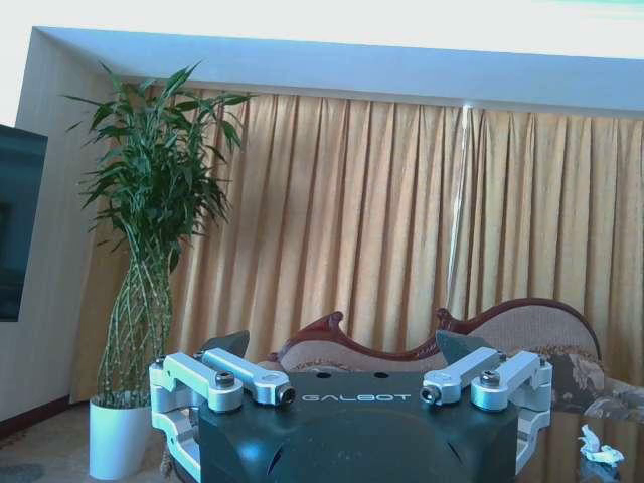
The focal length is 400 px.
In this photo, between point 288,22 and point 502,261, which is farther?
point 502,261

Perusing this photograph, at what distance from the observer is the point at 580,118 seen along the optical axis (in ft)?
8.80

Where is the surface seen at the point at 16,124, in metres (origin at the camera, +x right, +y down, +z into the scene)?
(-1.636, -0.652, 2.098)

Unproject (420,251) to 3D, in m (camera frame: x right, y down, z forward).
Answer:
(0.643, 0.031, 2.632)

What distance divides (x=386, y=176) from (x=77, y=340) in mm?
2399

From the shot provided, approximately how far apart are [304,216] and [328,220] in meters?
0.17

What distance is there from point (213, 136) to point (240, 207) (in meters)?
0.55

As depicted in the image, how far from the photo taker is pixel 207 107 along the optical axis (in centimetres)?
214.2

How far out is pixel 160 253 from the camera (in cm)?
207.4

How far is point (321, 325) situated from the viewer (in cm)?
209.2

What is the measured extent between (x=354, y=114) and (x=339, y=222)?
30.46 inches

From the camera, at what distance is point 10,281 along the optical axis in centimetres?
189.7

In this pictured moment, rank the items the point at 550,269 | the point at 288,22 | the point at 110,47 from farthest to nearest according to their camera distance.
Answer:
1. the point at 550,269
2. the point at 110,47
3. the point at 288,22

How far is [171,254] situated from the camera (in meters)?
2.24

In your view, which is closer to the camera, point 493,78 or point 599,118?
point 493,78

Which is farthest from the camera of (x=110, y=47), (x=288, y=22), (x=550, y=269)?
(x=550, y=269)

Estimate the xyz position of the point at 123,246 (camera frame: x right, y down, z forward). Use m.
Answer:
(-1.359, -0.002, 2.681)

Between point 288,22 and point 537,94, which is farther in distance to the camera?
point 537,94

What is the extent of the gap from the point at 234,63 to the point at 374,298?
1689 mm

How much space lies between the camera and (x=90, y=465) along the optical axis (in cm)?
192.5

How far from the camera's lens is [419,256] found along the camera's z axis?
8.626 feet

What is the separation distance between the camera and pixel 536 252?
103.54 inches

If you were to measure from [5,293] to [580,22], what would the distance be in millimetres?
3030
